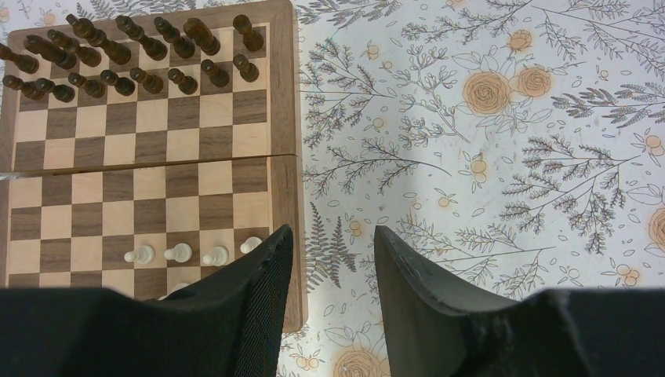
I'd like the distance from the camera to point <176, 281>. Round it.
Around 0.29 metres.
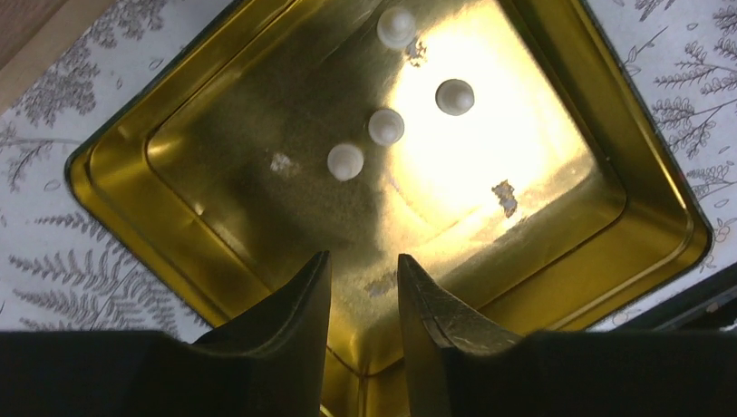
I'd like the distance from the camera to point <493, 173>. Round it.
Around 0.18 metres.
